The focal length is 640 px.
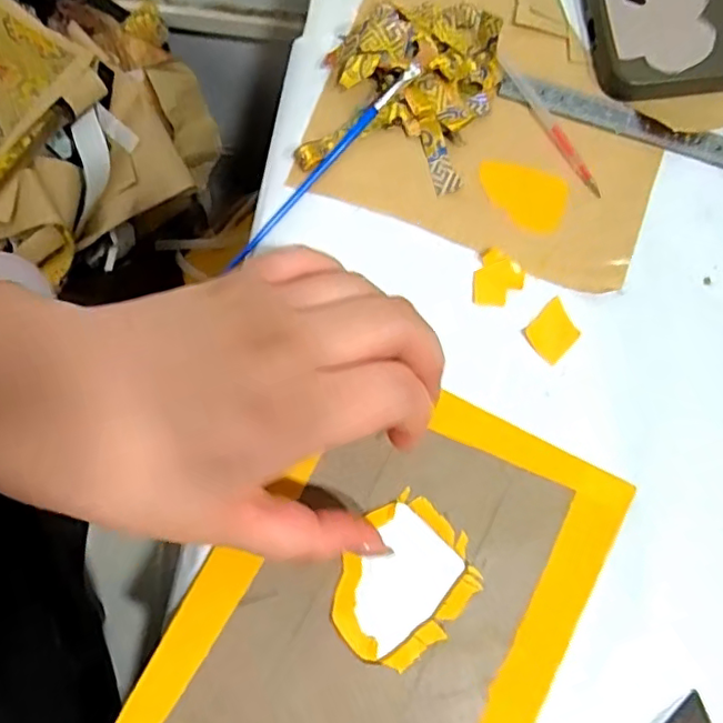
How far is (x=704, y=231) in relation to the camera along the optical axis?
0.304 metres

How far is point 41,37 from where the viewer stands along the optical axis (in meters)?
0.674

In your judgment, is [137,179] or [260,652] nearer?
[260,652]

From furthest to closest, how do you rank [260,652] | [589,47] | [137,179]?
[137,179]
[589,47]
[260,652]

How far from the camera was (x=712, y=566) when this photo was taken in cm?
27.3

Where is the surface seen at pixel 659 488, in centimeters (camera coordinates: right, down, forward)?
(13.1, 5.6, 28.0)

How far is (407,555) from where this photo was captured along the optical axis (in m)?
0.273

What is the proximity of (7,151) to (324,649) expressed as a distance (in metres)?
0.615

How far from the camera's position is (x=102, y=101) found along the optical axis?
69.7 centimetres

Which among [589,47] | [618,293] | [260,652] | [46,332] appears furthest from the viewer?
[589,47]

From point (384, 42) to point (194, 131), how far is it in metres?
0.491

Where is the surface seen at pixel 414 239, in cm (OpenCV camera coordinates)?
(2.5, -5.7, 29.8)

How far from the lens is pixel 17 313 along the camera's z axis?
209mm

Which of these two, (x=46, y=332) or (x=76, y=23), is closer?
(x=46, y=332)

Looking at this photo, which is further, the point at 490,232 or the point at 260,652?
the point at 490,232

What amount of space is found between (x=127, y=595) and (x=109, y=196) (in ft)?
1.419

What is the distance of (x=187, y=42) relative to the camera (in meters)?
0.796

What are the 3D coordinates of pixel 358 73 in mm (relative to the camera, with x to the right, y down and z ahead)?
(-2, -135, 299)

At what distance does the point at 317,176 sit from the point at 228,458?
0.163 m

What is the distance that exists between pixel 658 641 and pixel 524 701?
0.206 feet

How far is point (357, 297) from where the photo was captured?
0.230 metres

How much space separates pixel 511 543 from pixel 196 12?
0.698 meters

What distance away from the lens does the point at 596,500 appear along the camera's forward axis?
274 millimetres
